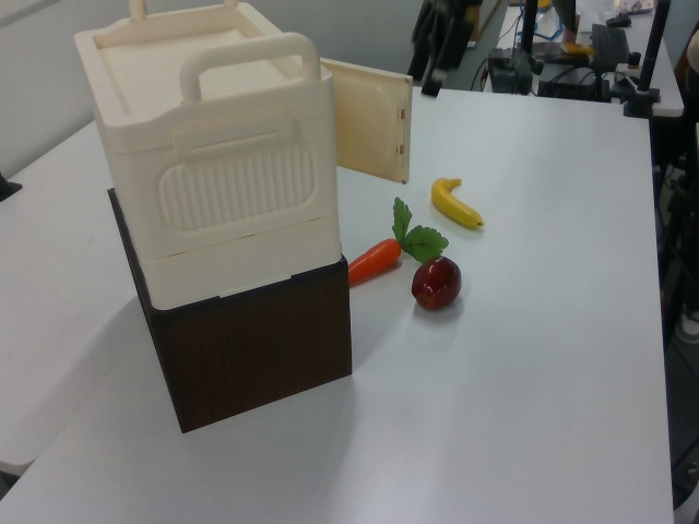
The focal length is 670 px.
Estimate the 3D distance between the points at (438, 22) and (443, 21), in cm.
0.7
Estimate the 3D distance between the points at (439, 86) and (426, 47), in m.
0.095
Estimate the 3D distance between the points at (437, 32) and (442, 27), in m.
0.009
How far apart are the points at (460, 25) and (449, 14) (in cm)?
3.2
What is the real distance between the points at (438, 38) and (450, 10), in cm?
3.6
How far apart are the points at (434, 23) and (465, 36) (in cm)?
5.8
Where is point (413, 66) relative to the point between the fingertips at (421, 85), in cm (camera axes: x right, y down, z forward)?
-0.8, -3.4, 2.4
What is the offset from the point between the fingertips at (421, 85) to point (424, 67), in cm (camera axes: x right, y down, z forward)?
0.7, -3.3, 2.7
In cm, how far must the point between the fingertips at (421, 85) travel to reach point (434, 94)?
4.5
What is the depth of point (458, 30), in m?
0.803
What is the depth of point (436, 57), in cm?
83.6
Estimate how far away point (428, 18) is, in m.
0.869
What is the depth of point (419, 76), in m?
0.936
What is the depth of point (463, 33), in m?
0.807
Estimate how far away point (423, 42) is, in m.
0.917
